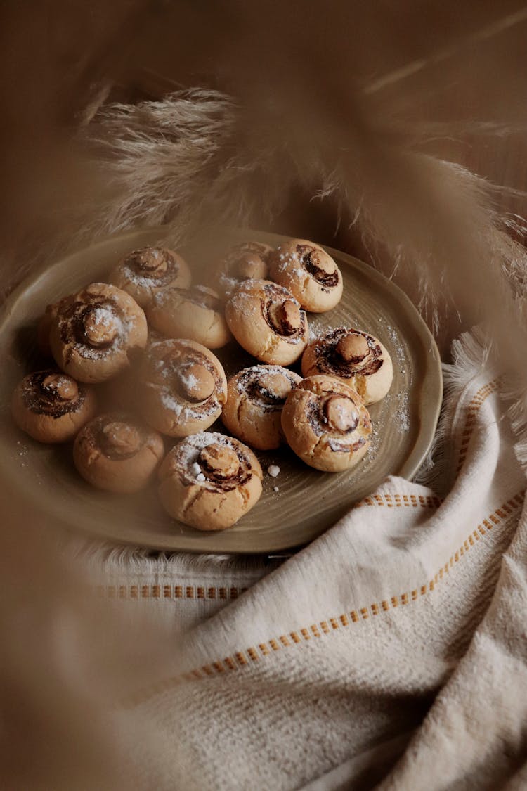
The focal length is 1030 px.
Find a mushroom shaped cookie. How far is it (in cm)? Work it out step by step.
Position in the image: (209, 481)
Edge pixels: (159, 491), (261, 470)
Apparent size = sqrt((261 - 159)^2 + (491 - 470)^2) = 104 px
Physical size: about 4.8 cm
Depth = focal length * physical size / apparent size = 1030 * 4.8 / 104 = 47.5 cm
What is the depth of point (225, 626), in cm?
45.2
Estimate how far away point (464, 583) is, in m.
0.49
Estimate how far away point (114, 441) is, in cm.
47.5
